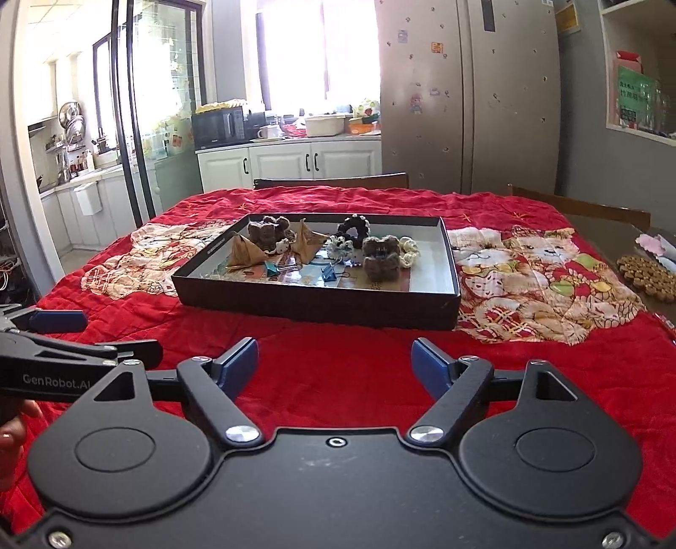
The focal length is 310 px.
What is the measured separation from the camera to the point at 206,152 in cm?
203.7

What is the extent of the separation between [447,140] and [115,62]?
1.959m

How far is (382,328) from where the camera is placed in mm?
299

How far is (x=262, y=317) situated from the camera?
330mm

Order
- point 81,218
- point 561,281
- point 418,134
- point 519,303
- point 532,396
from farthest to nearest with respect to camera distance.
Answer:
point 81,218 → point 418,134 → point 561,281 → point 519,303 → point 532,396

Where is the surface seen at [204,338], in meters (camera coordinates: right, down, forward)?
(-0.136, 0.076, 0.301)

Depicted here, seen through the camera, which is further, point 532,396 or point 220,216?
point 220,216

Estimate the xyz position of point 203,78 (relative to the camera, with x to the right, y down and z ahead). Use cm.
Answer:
(-107.2, -152.2, 206.7)

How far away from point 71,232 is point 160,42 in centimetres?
238.1

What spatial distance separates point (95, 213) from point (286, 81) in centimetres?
208.7

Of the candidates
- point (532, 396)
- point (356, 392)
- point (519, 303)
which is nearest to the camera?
point (532, 396)

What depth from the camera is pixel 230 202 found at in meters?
0.719

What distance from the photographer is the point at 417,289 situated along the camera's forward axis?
1.146 feet

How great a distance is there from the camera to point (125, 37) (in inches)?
48.32

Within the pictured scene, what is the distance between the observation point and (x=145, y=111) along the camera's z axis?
171.2 cm

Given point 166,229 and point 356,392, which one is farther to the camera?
point 166,229

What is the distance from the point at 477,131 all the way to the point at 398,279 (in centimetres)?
125.8

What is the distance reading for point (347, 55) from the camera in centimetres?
192.6

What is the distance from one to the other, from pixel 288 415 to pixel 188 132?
2.429 metres

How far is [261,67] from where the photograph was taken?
209.4cm

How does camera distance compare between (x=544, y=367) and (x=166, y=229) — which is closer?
(x=544, y=367)

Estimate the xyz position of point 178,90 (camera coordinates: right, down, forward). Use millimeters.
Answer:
(-1211, -1347, 1922)

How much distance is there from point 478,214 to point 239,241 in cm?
43.8
